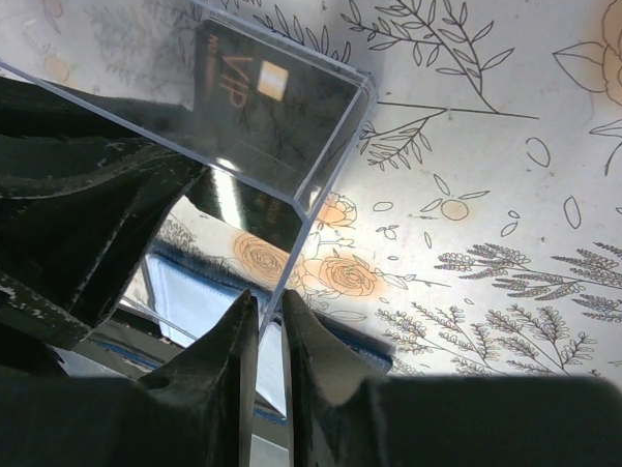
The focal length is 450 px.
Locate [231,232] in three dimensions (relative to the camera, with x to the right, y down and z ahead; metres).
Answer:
(-0.040, 0.000, 0.220)

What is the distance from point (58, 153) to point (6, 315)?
40 mm

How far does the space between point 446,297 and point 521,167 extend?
0.233ft

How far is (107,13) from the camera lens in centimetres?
15.7

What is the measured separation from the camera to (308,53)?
5.51 inches

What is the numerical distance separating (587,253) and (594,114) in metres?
0.05

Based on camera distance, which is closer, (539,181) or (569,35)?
(569,35)

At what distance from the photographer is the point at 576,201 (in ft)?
0.47

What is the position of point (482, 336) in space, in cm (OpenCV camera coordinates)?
(7.5, 4.5, 20.2)

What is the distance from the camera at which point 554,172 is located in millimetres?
139

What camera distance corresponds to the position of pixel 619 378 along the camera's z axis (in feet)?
0.62

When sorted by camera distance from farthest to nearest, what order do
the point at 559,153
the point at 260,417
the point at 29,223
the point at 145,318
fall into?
the point at 260,417, the point at 145,318, the point at 559,153, the point at 29,223

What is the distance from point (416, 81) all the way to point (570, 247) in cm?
7.7

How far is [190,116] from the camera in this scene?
171 mm

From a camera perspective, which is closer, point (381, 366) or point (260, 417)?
point (381, 366)

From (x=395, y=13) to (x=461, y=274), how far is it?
10.2 cm

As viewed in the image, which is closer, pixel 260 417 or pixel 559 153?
pixel 559 153

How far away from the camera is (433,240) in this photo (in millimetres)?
175

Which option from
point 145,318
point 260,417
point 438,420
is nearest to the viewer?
point 438,420

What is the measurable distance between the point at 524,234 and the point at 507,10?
74mm

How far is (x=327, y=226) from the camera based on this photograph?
0.19 m

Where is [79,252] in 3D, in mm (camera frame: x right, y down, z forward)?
(-67, 5, 123)

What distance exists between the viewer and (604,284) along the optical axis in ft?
0.53
